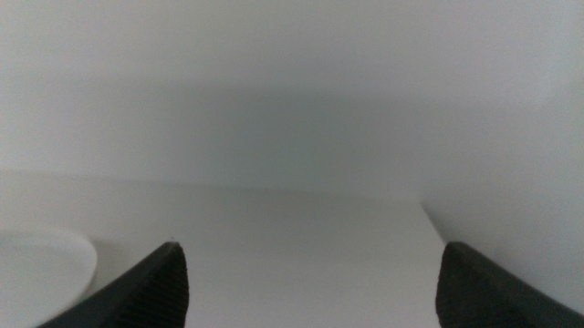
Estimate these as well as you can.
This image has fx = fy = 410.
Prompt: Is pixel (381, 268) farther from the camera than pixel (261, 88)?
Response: No.

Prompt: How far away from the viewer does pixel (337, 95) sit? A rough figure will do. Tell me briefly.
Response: Pixel (337, 95) sits 616 millimeters from the camera.

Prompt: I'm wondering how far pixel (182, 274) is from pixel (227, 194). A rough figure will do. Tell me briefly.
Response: The segment joining pixel (227, 194) and pixel (182, 274) has a length of 556 millimeters.

